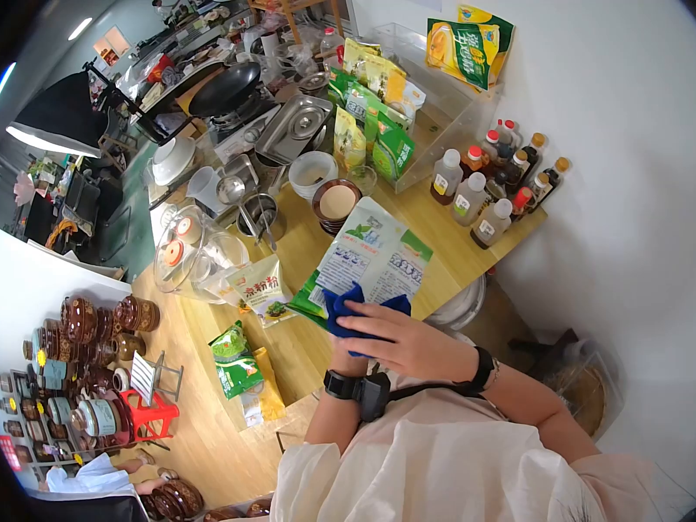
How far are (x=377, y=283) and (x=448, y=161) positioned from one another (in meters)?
0.41

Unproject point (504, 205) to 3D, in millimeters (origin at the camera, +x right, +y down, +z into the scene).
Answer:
(342, -124, 508)

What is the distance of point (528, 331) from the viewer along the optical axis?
45.21 inches

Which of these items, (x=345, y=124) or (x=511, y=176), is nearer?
(x=511, y=176)

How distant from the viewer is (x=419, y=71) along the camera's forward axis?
2.267 ft

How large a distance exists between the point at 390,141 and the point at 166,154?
879mm

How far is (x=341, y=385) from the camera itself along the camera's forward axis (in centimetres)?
33.4

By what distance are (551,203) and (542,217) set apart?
0.07 meters

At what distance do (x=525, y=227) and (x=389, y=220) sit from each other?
0.55m

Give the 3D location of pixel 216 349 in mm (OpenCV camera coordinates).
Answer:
(-401, 260, 704)

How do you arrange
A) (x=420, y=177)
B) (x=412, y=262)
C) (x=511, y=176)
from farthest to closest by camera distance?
(x=420, y=177) → (x=511, y=176) → (x=412, y=262)

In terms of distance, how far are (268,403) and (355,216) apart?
0.56 m

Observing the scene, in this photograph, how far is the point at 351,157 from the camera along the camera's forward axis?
0.76 metres

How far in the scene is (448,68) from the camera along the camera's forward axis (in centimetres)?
56.7

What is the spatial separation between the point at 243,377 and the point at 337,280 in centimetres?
51.6

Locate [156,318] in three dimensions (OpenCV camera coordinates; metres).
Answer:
(-1.560, 0.451, 1.722)

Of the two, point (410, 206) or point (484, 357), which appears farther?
point (410, 206)

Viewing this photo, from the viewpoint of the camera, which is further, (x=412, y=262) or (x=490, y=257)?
(x=490, y=257)

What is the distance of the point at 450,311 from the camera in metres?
1.07

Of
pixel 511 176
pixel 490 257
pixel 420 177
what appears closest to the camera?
pixel 511 176

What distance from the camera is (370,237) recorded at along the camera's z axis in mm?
377

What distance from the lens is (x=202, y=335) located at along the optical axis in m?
0.77

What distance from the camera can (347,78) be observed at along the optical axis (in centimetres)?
73.8
